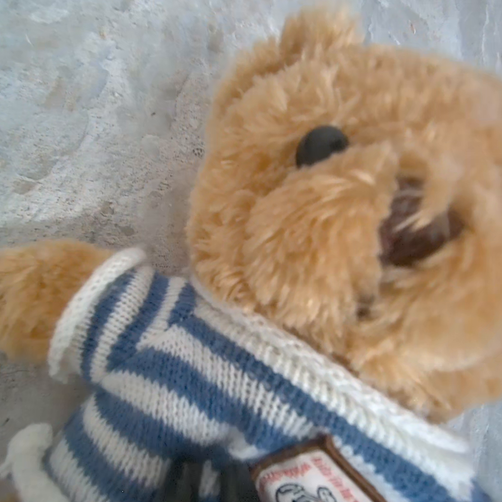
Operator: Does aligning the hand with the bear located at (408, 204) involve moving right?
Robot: yep
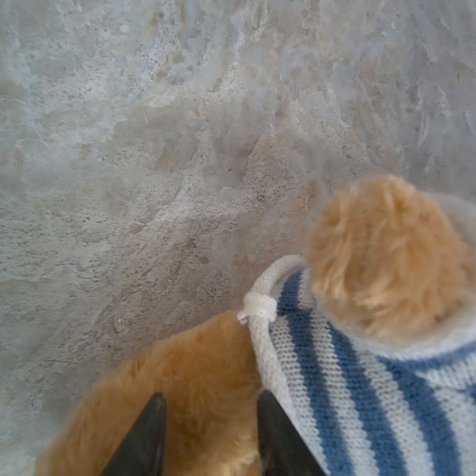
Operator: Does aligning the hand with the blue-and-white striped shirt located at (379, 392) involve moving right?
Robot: yep
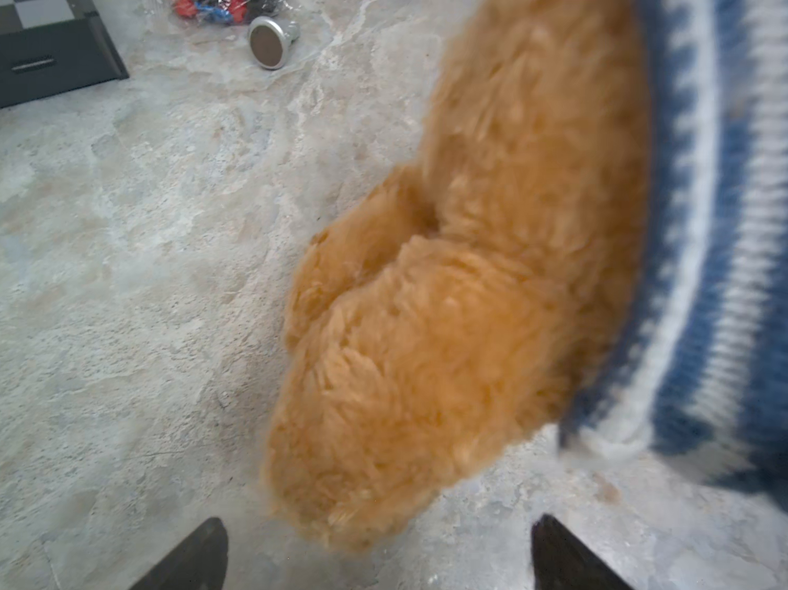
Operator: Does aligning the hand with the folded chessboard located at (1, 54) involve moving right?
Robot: nope
